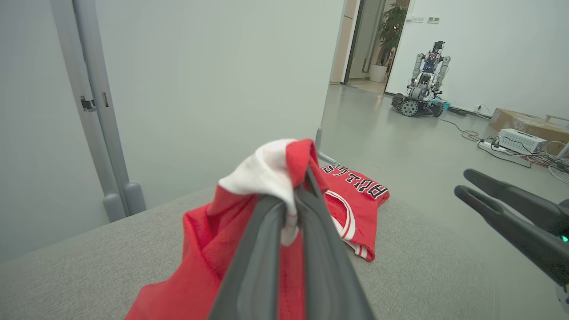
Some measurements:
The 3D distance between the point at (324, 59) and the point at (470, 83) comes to 256 cm.
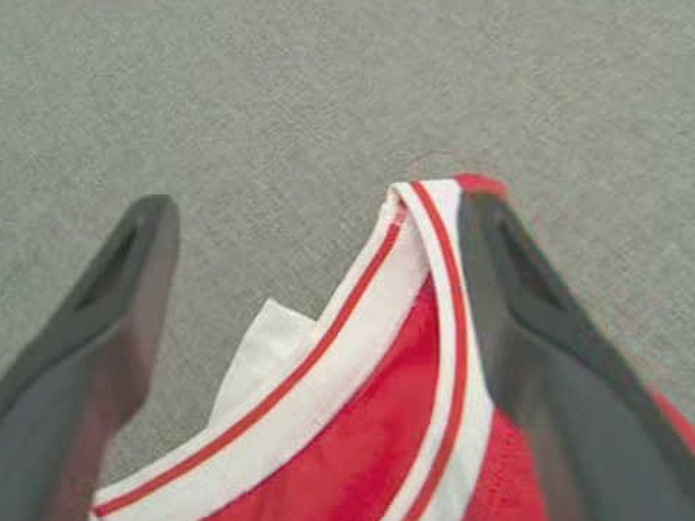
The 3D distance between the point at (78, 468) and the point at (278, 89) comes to 25 cm.
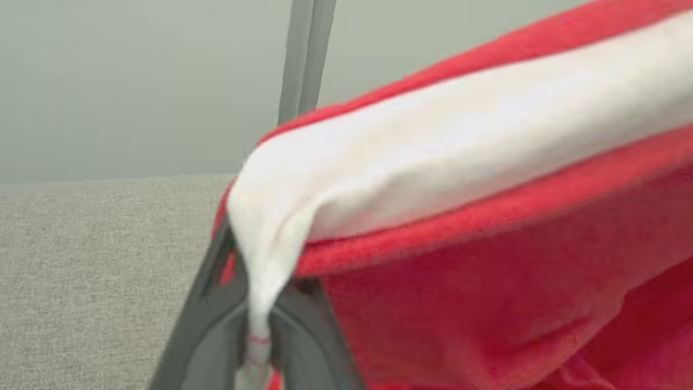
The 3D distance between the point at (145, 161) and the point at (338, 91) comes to 30 cm.
